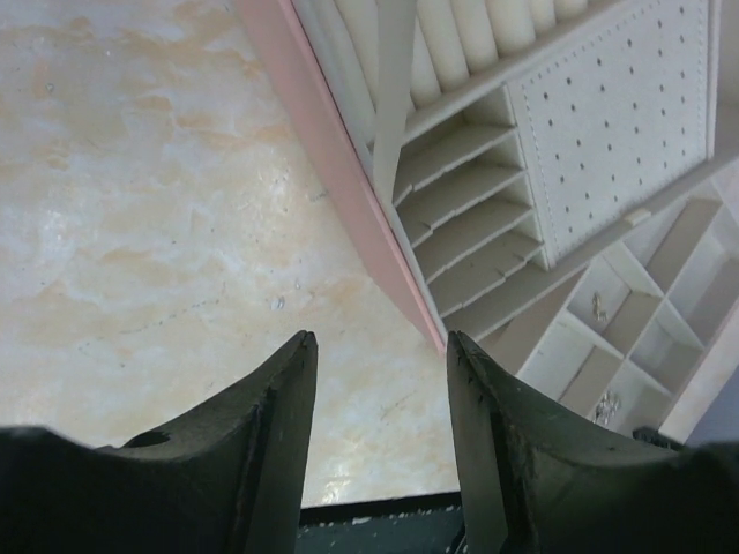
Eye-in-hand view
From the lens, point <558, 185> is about two hundred seventeen millimetres away.
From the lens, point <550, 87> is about one hundred ninety-two millimetres away.
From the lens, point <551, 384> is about three hundred seventy-three millimetres away.
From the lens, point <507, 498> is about seventy-six millimetres away.
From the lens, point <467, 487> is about one hundred ten millimetres away.
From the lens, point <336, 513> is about three hundred eighty-four millimetres away.
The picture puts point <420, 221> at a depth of two hundred three millimetres.
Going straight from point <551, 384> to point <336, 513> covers one hundred ninety-two millimetres.
